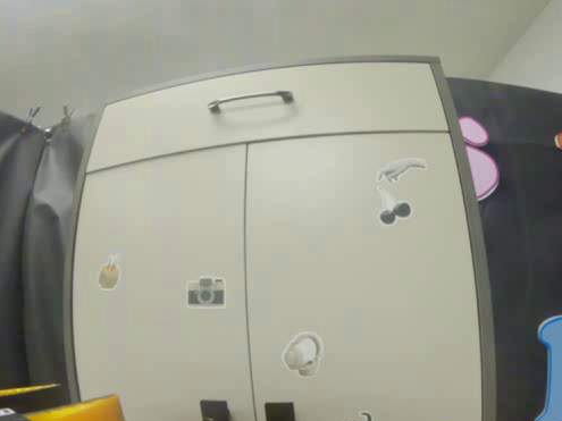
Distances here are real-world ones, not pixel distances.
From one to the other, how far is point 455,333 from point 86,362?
43.2 centimetres

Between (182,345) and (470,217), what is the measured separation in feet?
1.15

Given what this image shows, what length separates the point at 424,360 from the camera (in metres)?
0.31

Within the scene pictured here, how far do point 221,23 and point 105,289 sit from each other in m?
1.74

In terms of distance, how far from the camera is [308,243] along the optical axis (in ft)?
1.22

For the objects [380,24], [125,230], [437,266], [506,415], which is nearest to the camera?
[437,266]

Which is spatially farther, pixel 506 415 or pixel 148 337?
pixel 506 415

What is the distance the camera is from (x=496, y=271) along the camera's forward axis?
0.61 metres

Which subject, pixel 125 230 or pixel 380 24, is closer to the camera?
pixel 125 230

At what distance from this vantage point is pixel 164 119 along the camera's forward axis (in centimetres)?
49.5

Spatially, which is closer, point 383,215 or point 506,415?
point 383,215

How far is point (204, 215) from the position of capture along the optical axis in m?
0.41

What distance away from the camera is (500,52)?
171.2 centimetres

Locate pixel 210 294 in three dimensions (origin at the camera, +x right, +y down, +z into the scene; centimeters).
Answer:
(-7.6, 9.7, 37.0)

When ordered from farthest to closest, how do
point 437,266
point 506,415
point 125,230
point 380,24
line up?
point 380,24 → point 506,415 → point 125,230 → point 437,266

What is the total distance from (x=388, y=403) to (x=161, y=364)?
0.808 ft

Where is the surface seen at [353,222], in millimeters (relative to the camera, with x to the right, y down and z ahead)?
(75, 14, 374)

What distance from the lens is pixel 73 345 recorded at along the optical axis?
0.38 meters

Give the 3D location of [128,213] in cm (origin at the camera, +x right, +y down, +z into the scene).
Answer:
(-19.1, -0.4, 43.3)

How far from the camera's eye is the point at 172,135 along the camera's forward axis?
0.48 metres

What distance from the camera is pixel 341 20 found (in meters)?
1.68

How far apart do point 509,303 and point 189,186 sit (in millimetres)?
623

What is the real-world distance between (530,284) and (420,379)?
0.47 m
